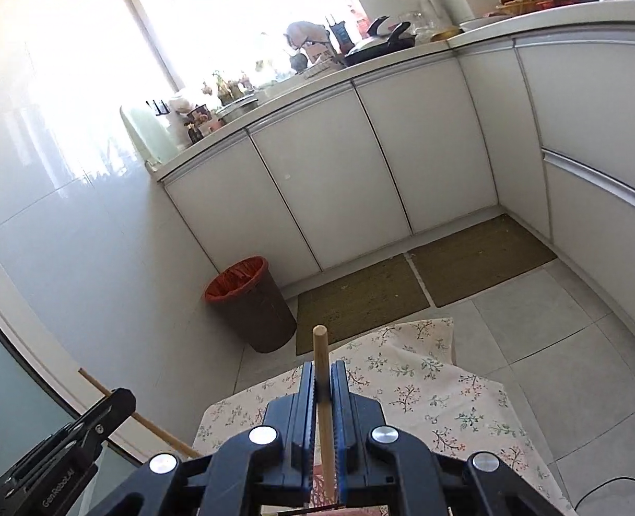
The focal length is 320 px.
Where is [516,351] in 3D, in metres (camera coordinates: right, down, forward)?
(0.529, 0.236, 0.712)

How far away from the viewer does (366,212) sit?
122.6cm

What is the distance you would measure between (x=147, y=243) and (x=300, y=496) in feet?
3.49

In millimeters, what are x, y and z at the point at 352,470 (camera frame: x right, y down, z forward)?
(8, 51, 65)

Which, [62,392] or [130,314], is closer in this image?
[62,392]

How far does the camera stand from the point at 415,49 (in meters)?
0.91

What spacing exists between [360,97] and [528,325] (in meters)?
0.90

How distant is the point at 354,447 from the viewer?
0.235ft

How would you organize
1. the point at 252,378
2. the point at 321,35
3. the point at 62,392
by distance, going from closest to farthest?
the point at 62,392, the point at 252,378, the point at 321,35

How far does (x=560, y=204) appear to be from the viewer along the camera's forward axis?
719 millimetres

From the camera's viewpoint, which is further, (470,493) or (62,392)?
(62,392)

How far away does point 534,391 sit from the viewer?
0.59 meters

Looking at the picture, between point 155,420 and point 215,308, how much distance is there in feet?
1.63

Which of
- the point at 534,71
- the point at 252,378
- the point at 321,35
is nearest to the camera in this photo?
the point at 534,71

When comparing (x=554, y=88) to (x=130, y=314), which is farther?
(x=130, y=314)

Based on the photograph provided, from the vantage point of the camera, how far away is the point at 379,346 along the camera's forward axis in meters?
0.59

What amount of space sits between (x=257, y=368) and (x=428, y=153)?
40.32 inches

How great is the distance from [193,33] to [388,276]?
1.68m

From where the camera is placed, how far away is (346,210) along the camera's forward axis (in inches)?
48.10

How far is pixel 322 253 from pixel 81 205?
0.91 meters

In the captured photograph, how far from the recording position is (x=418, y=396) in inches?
18.77

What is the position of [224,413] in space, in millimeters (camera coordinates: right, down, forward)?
(-209, 338, 630)

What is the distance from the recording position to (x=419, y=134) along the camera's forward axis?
1.07m
